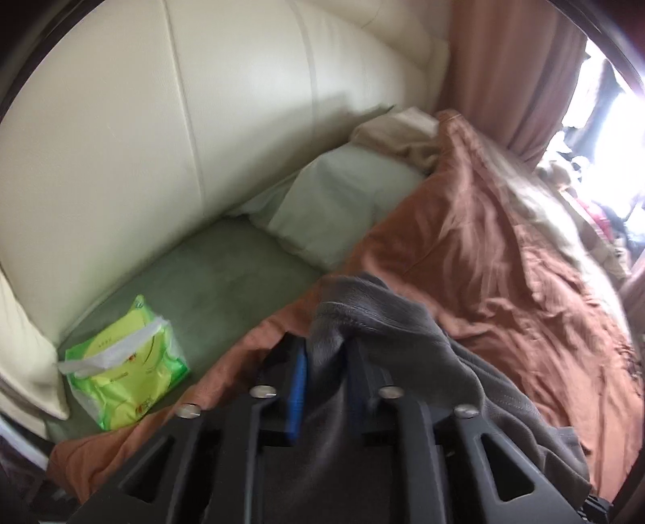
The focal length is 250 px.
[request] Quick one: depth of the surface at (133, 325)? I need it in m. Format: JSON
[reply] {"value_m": 0.169}
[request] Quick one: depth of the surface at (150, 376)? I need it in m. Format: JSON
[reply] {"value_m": 0.175}
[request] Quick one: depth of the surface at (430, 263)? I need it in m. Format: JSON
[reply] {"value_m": 0.299}
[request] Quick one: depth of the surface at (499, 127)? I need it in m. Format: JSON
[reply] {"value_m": 0.837}
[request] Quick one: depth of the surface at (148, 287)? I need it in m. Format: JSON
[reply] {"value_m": 0.271}
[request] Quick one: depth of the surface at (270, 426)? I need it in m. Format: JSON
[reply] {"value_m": 0.063}
